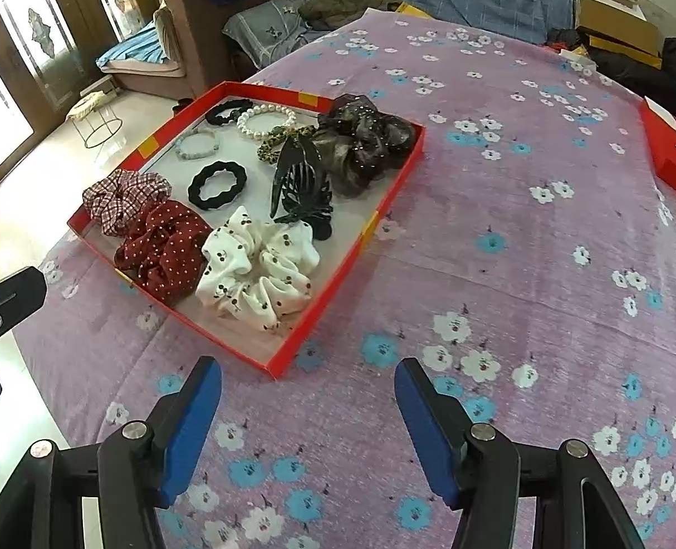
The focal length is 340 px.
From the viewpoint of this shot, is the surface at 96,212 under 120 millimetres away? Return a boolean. False
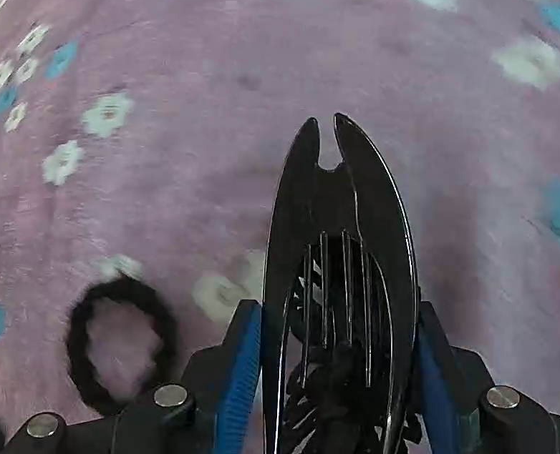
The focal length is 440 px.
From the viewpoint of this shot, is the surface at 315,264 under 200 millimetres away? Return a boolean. True
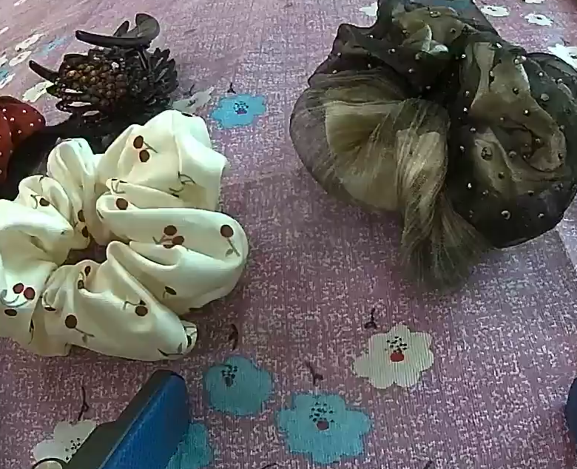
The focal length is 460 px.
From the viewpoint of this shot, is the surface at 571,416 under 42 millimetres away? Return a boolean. False
